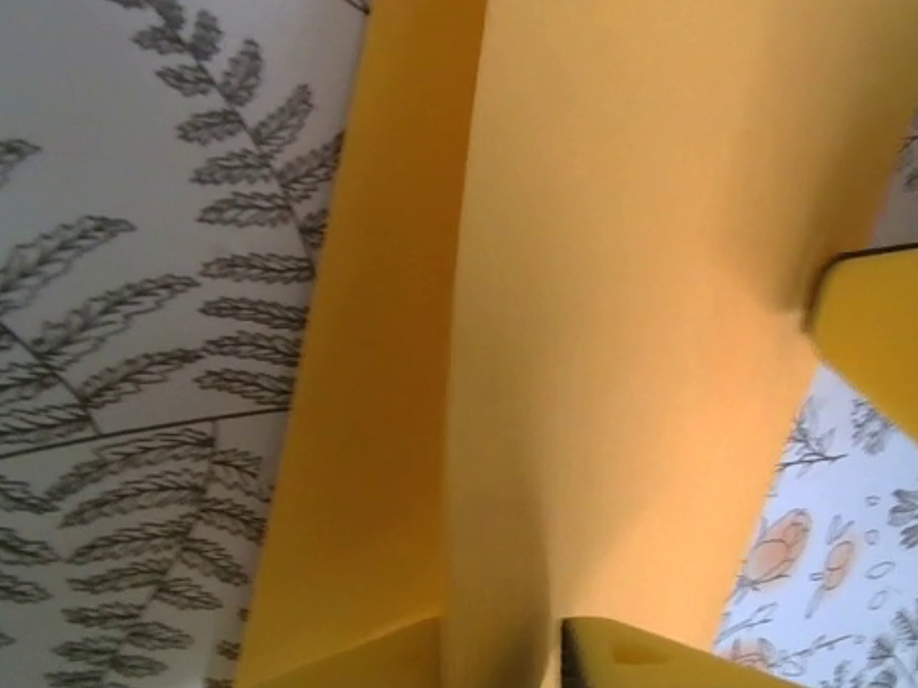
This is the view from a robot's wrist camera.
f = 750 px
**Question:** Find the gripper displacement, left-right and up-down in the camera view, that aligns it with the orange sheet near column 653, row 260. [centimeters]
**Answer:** Right: 1.8 centimeters / up: 4.1 centimeters.

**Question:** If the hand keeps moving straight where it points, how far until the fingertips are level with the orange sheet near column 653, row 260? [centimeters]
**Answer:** 3.0 centimeters.

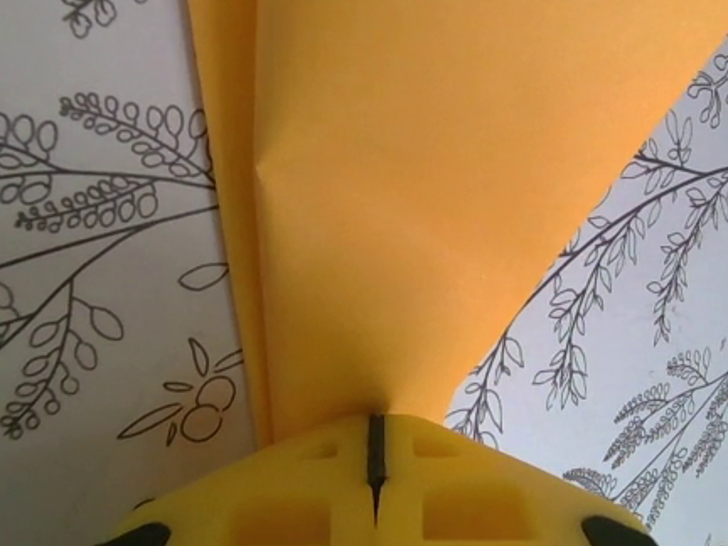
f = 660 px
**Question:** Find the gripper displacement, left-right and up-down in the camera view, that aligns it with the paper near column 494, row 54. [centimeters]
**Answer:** Right: 1.4 centimeters / up: 5.4 centimeters.

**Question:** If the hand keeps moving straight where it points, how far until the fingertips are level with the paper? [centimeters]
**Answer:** 1.1 centimeters.

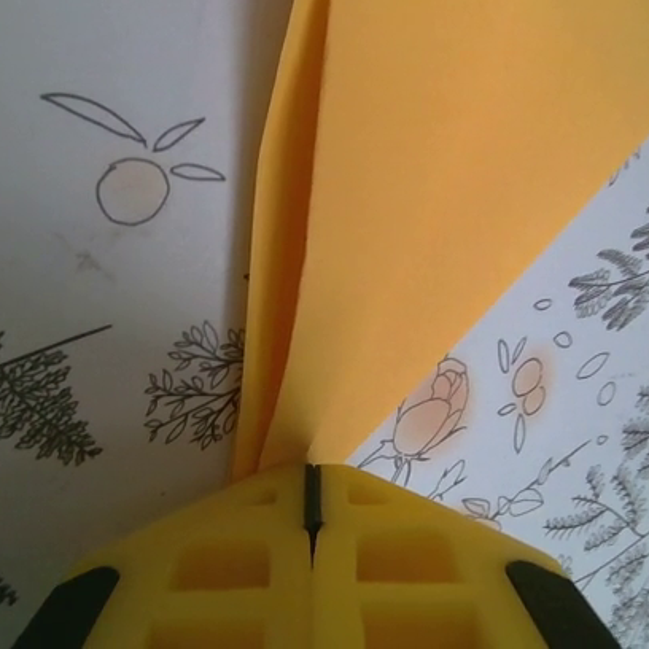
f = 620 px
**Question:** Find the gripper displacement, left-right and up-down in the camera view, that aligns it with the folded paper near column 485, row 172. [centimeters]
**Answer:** Right: 2.9 centimeters / up: 4.1 centimeters.

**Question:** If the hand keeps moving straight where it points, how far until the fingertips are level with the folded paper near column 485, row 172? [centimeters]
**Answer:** 3.0 centimeters.

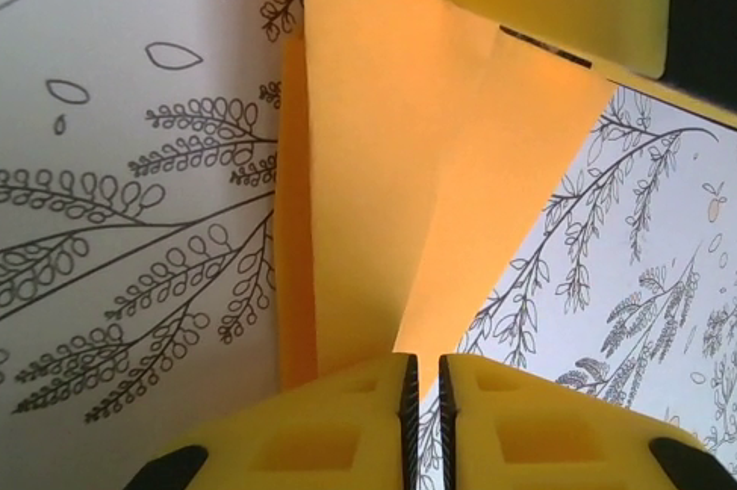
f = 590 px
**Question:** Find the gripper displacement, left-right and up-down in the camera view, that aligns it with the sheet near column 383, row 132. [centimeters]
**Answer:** Left: 0.7 centimeters / up: 3.5 centimeters.

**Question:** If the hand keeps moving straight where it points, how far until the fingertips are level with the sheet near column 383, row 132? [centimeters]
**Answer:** 1.7 centimeters.

